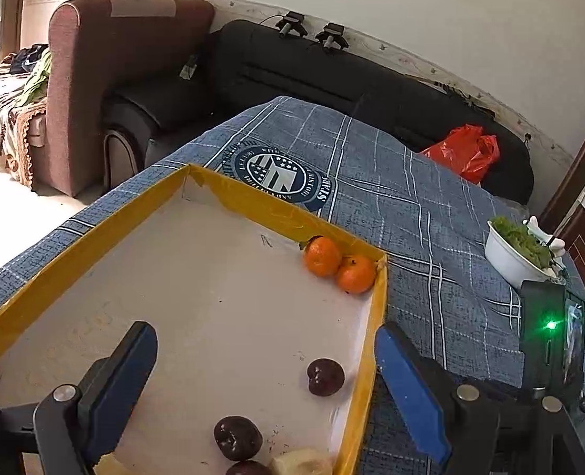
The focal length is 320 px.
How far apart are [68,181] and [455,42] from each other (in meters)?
2.066

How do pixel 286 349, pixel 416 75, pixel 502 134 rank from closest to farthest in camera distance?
1. pixel 286 349
2. pixel 502 134
3. pixel 416 75

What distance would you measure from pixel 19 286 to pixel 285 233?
26.0cm

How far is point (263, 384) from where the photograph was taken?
217mm

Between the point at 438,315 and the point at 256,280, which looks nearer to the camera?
the point at 256,280

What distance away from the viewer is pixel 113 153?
1245 mm

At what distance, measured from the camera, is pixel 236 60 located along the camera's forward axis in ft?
4.703

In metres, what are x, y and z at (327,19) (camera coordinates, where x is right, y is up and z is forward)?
(0.215, 1.177, 1.463)

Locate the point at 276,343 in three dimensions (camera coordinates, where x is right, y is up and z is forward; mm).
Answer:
(-12, -84, 248)

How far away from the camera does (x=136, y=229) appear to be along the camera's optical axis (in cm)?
27.3

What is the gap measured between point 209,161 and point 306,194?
13.6 centimetres

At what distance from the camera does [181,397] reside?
0.613 ft

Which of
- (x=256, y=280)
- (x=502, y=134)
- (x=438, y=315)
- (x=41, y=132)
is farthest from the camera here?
(x=502, y=134)

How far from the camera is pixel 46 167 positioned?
1.185 metres

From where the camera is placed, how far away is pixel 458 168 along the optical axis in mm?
1080

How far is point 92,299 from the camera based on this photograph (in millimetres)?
210

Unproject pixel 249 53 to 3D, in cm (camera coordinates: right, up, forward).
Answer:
(-19.7, 91.7, 141.6)

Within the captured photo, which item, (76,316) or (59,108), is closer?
(76,316)

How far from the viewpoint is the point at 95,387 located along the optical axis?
0.224 ft

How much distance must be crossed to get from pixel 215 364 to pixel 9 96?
188.8 cm

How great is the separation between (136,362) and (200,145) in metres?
0.398

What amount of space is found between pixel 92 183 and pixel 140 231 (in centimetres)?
136.7

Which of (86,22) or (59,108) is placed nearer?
(86,22)
